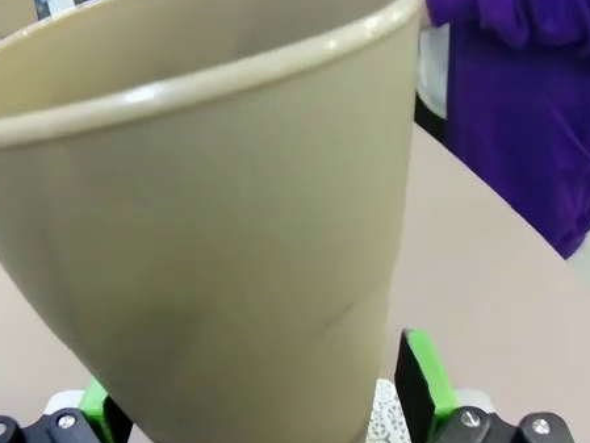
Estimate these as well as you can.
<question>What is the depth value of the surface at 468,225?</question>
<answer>24.9 centimeters</answer>
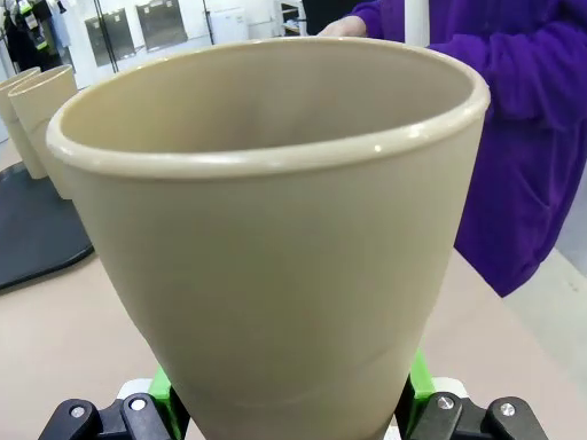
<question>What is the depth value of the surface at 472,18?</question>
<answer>44.9 centimeters</answer>
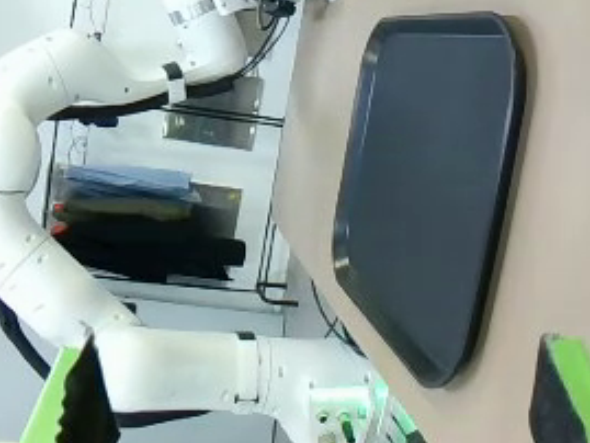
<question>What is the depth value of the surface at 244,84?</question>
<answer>434.6 centimeters</answer>
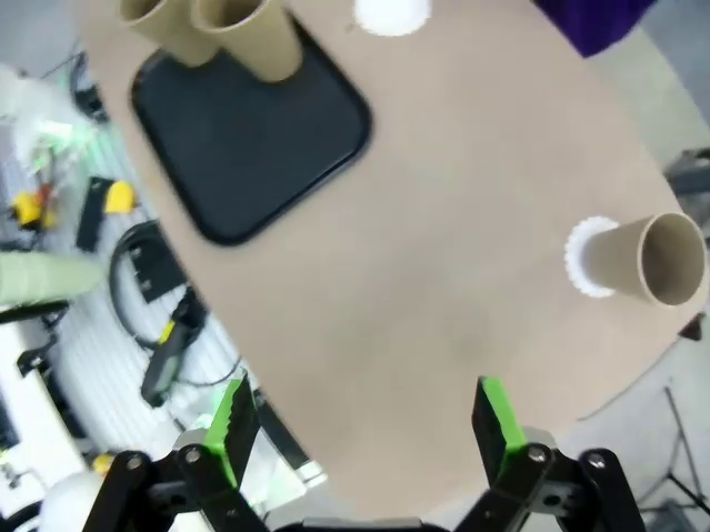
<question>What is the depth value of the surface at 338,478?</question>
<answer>47.9 centimeters</answer>
